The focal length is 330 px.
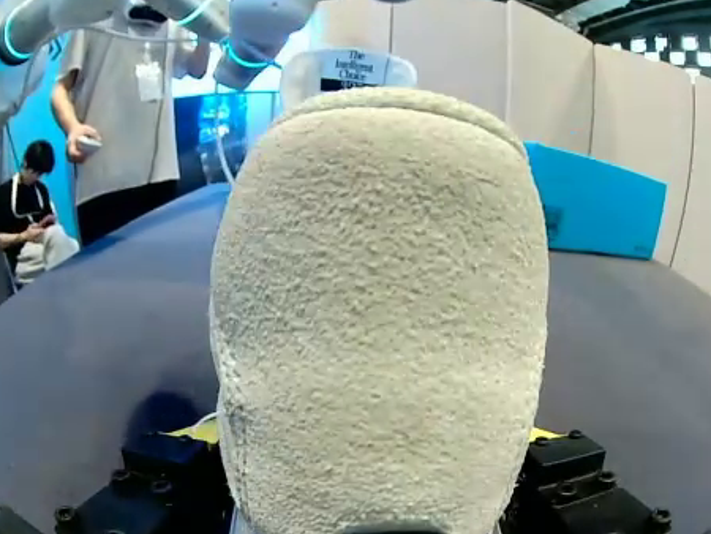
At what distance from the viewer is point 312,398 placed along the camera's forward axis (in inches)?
2.07

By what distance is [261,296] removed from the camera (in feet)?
0.19

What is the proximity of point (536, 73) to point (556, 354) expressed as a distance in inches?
79.34

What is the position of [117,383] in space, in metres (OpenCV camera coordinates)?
(-0.140, 0.064, 0.150)

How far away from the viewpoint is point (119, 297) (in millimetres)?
247

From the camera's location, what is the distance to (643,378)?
0.15m

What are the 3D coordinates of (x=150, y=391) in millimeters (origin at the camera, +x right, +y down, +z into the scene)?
(-113, 65, 149)

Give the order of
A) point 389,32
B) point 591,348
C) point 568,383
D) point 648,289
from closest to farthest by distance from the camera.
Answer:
point 568,383 < point 591,348 < point 648,289 < point 389,32

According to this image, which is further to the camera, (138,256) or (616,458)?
(138,256)

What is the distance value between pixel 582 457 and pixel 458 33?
2079 millimetres

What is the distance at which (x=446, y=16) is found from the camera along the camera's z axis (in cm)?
148.2

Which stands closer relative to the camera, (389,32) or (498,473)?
(498,473)

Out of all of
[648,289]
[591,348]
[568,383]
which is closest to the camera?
[568,383]

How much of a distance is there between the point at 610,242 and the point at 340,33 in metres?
1.94

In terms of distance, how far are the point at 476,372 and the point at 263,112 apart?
7.049 feet

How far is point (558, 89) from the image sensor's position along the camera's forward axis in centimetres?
156.2

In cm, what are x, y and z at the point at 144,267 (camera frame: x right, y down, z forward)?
(-23.2, -0.4, 31.5)

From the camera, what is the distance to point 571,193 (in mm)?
376

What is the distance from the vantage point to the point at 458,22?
4.844ft

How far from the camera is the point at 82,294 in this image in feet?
0.82

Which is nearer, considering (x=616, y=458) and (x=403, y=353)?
(x=403, y=353)

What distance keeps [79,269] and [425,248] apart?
0.44 meters

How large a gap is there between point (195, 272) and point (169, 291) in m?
0.04
